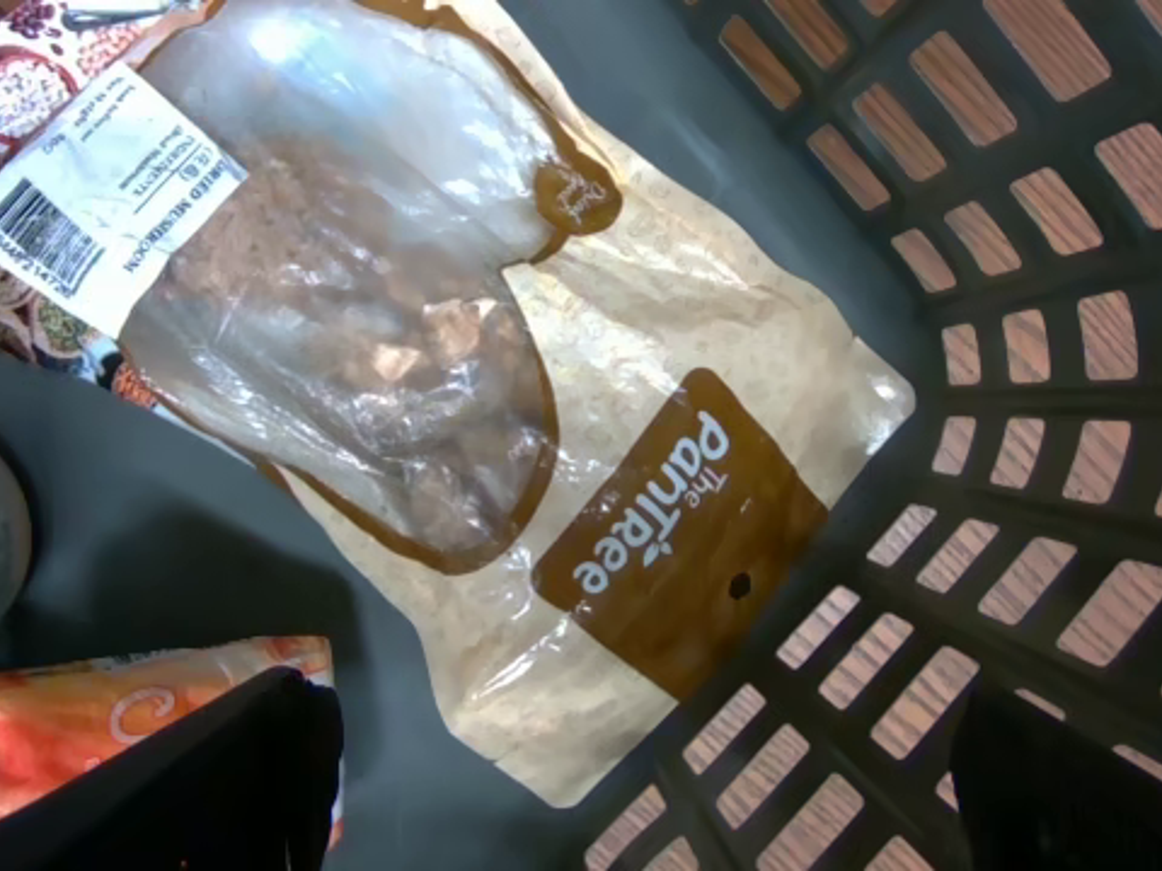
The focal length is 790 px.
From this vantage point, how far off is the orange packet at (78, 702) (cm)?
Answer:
~15.7 cm.
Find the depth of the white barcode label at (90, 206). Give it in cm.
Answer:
~16.5 cm.
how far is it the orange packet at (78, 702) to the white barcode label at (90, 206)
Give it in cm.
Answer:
~10.3 cm.
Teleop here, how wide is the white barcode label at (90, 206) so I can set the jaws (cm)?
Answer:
~4.8 cm.
